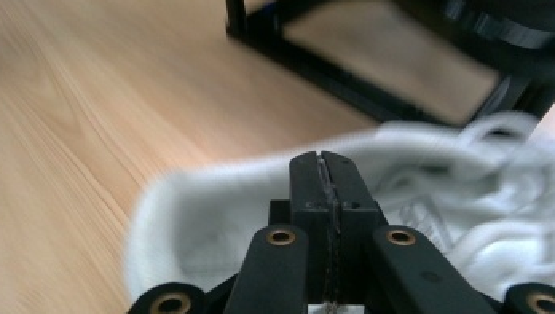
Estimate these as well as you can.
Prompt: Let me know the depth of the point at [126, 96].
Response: 29.3cm

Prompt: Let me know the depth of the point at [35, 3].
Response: 39.3cm

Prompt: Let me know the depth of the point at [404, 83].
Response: 29.0cm

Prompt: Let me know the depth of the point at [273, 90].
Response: 29.1cm

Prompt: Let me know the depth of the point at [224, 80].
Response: 30.0cm

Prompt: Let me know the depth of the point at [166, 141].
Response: 26.1cm

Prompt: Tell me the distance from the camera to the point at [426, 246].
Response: 6.8cm

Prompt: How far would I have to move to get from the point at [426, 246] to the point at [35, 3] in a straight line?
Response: 47.8cm

